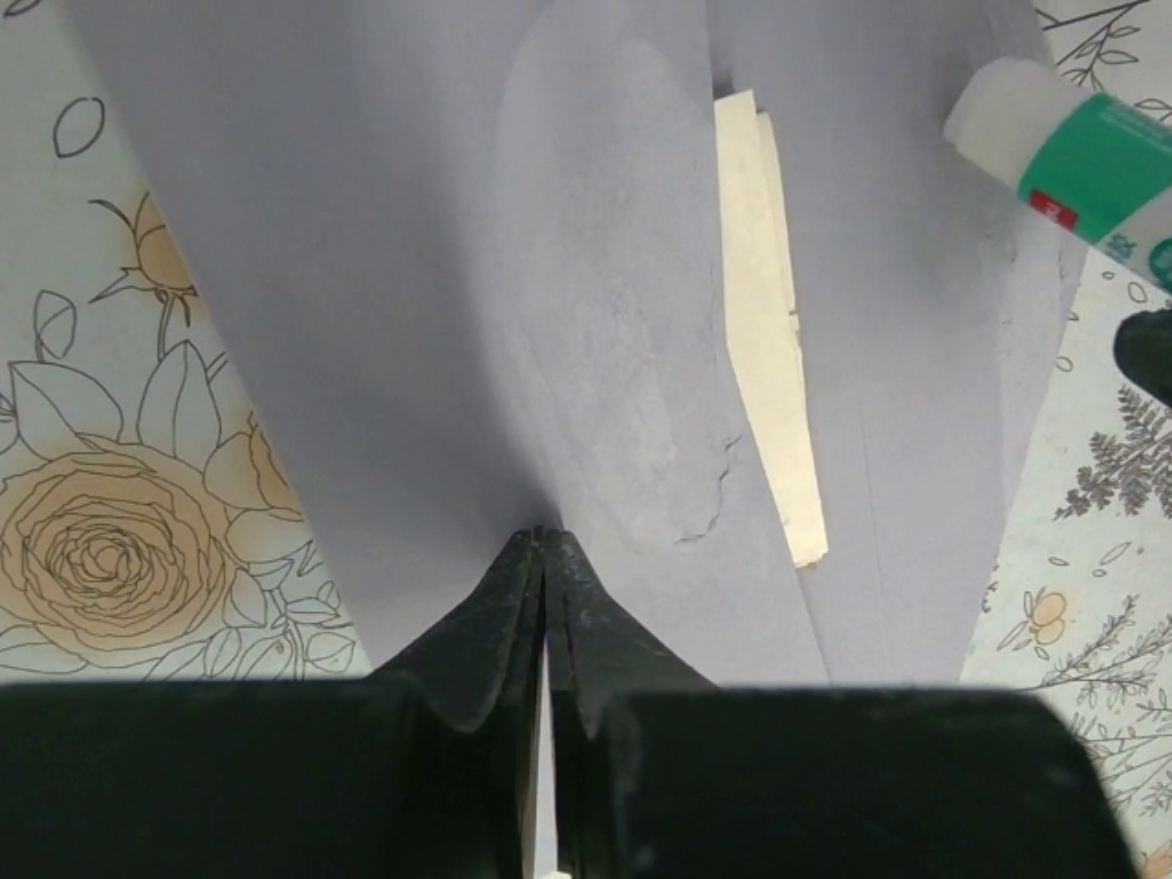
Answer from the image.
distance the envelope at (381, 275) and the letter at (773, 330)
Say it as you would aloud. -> seven centimetres
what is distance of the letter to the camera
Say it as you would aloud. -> fifteen centimetres
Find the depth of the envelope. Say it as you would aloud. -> thirteen centimetres
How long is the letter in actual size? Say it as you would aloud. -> nine centimetres
